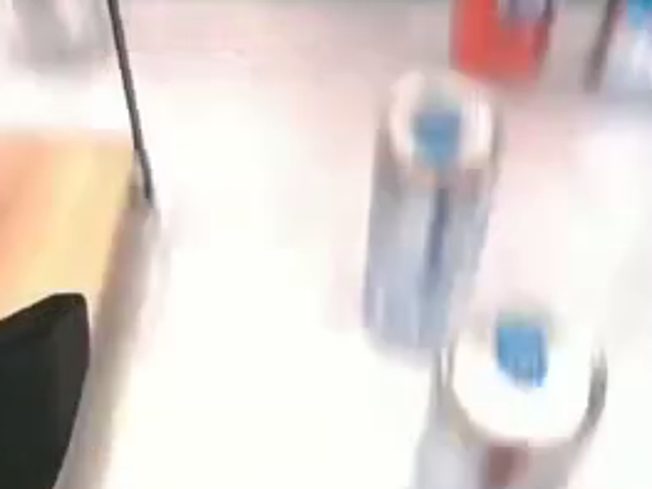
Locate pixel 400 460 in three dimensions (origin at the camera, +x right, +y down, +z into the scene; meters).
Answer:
(0.033, 0.097, 0.372)

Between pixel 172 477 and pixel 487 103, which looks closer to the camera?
pixel 487 103

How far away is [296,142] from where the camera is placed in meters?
0.496

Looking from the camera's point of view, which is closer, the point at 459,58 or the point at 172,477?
the point at 172,477

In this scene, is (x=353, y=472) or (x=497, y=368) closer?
(x=497, y=368)

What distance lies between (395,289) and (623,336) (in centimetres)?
12.8

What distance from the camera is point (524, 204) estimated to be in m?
0.469

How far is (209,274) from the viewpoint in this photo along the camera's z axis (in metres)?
0.434

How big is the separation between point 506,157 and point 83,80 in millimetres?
283

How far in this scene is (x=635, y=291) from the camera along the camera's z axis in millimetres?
432

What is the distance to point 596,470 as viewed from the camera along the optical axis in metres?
0.371

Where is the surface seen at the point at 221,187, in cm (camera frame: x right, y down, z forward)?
(-6.2, -3.4, 47.3)

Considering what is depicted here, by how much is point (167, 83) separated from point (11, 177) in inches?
5.92

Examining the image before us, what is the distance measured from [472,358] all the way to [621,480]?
159 millimetres

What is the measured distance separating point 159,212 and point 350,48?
0.189 metres

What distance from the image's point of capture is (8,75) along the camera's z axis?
533 millimetres

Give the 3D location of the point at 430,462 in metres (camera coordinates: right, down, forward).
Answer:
(0.036, 0.075, 0.285)

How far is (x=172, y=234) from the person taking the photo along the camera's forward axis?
0.449 metres

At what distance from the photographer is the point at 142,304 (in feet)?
1.379

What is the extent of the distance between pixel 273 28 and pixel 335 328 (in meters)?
0.253

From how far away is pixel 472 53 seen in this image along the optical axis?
0.520m

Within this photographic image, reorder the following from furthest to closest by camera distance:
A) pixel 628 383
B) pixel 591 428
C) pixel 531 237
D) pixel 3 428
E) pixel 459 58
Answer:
pixel 459 58, pixel 531 237, pixel 628 383, pixel 591 428, pixel 3 428

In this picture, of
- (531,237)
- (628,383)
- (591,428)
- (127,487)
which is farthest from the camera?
(531,237)
